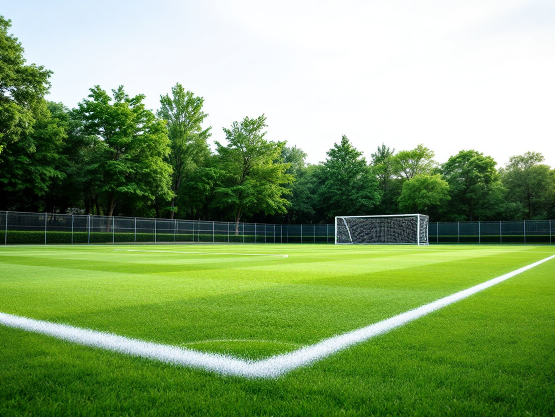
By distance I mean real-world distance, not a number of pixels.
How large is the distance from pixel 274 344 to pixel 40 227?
29639 mm

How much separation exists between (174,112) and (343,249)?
95.6ft

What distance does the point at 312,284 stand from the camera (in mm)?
5815

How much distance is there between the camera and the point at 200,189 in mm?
40881

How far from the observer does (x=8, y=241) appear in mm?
24624

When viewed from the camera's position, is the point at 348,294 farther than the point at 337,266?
No

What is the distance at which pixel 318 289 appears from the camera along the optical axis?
5319 mm

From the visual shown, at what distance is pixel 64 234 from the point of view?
27.3 m

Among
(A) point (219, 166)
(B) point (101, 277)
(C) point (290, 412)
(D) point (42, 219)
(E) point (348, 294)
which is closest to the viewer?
(C) point (290, 412)

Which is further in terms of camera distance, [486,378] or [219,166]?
[219,166]

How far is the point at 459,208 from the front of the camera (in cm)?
4721

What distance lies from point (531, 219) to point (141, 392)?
194ft

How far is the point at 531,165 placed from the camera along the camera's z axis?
180 feet

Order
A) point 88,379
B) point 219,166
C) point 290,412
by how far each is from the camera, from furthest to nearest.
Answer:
point 219,166, point 88,379, point 290,412

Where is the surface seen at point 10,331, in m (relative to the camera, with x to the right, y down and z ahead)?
(-2.05, 0.94, 2.79)

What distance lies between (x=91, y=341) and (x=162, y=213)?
161ft

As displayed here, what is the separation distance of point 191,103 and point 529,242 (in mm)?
38490

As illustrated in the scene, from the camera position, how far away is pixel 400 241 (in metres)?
38.4

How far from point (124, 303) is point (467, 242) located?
41984 mm

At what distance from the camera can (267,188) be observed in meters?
43.5

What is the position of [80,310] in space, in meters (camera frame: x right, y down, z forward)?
(-1.96, 1.02, 3.63)

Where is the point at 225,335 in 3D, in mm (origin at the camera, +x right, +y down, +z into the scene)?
(-392, 959, 2773)
